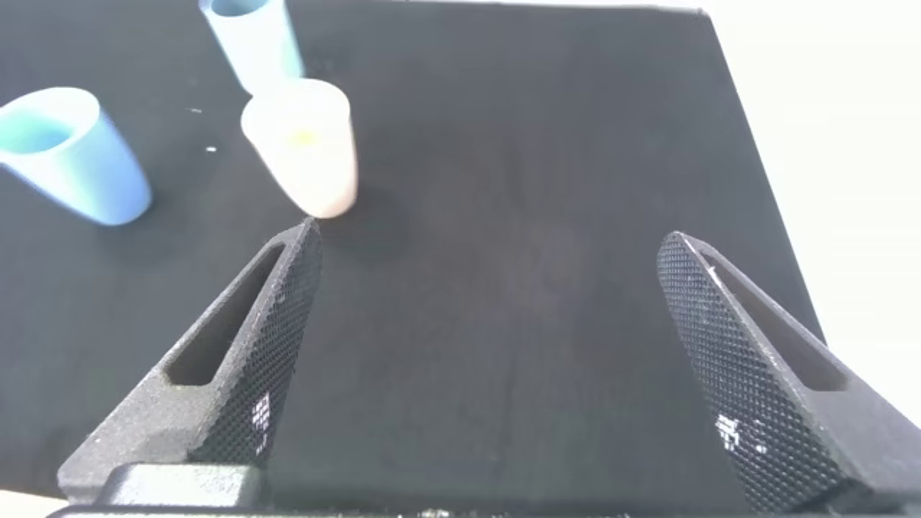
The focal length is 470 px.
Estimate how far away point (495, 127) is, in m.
0.497
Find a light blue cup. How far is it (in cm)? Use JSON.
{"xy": [72, 151], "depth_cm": 35.2}
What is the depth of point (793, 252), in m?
0.410
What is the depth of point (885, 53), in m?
0.557
